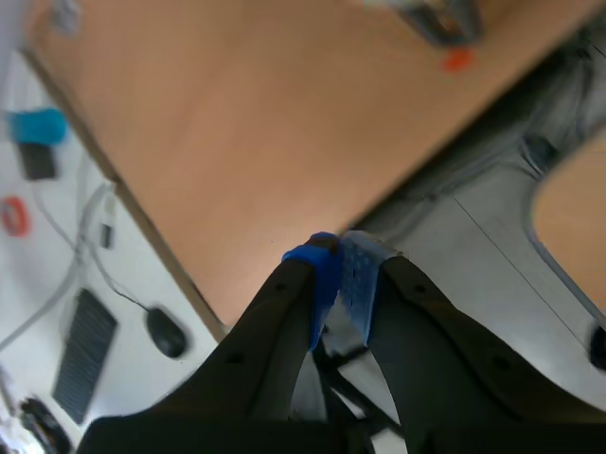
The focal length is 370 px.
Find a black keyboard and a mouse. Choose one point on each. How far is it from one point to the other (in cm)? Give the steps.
Black keyboard: pixel (93, 326), depth ≈ 76.1 cm
Mouse: pixel (167, 336), depth ≈ 62.1 cm
Offset in the image plane ≈ 20.7 cm
Depth offset = 76.1 - 62.1 = 14.0 cm
Straight-line distance = sqrt(offset in the image plane^2 + depth offset^2) = sqrt(20.7^2 + 14.0^2) = 25.0 cm
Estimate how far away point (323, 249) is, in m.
0.115
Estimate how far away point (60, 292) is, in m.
0.825
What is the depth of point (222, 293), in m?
0.579
